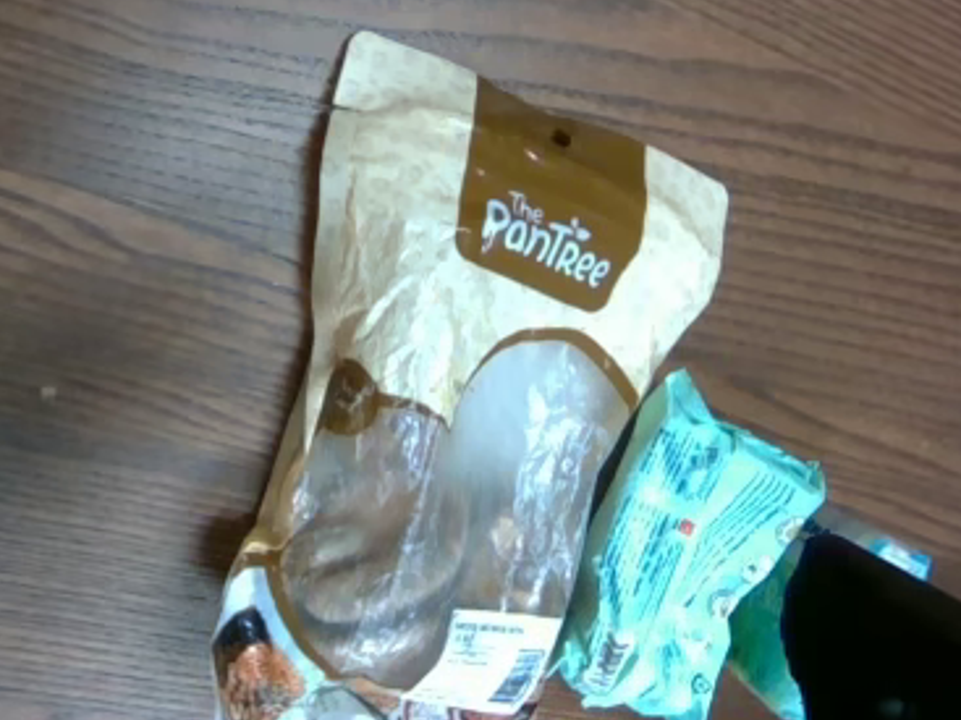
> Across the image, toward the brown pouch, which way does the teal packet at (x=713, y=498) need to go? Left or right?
left
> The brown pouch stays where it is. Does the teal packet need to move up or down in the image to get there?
up
